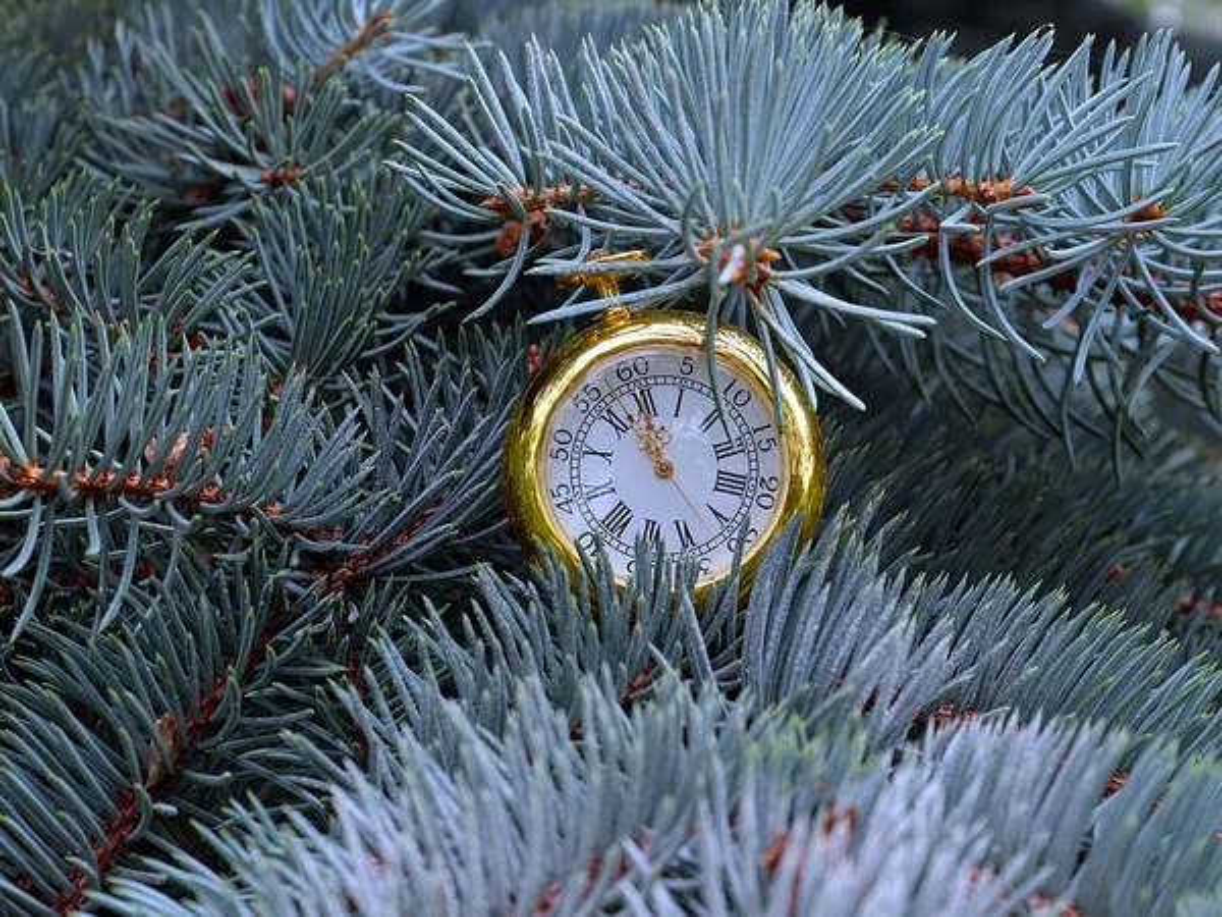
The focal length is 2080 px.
[request] Any idea how far the pocket watch near (662,447) is from the gold watch case near (614,345) in metres? Just the number.
[reply] 0.016
[request] Compared to the spot at (192,665), how much farther from the lens is the spot at (1039,528) in metres? Just the number.
[reply] 0.056
[request] What depth does the camera see the pocket watch near (662,447) at in metres? Just the number.
[reply] 0.288
[request] Tell me how far into the scene the gold watch case sits, measured from the camera. (Unit: metres) Just the number.
[reply] 0.286
[request] From where this photo was taken, how far away is the spot at (265,280) in metres? Just the number.
[reply] 0.312
[request] Compute the depth of the spot at (781,738) in camera coordinates. (Unit: metres) Just the number.
[reply] 0.226
[request] Can you measure the spot at (265,280) to the spot at (1039,528) in metres? Just the number.
[reply] 0.125
[request] Give an estimate of the distance between the spot at (781,738) and the spot at (192,665). (Unit: metres) Just the number.
[reply] 0.083
